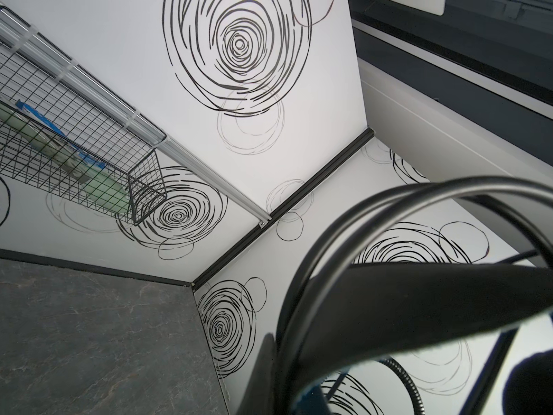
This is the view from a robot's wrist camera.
1. So how far away from us is point (93, 250) in this picture, in centimetres?
I'd say 67.5 centimetres.
2. Point (214, 238) and point (469, 354): which is further from the camera?
Point (214, 238) is further away.
3. Distance of point (57, 53) from camera < 30 centimetres?
no
4. I'd like the distance from the camera to point (75, 307). Report lengths in centimetres.
57.1 centimetres from the camera.
5. Measure how far point (469, 354) and point (81, 247) are from each other. Report lengths in centimetres.
I get 105.9 centimetres.
6. Find the depth of point (411, 186). Report lengths in centimetres.
Somewhere near 8.2 centimetres.
7. Let me know the depth of point (81, 247). Report lengths in centimetres.
Estimated at 64.9 centimetres.
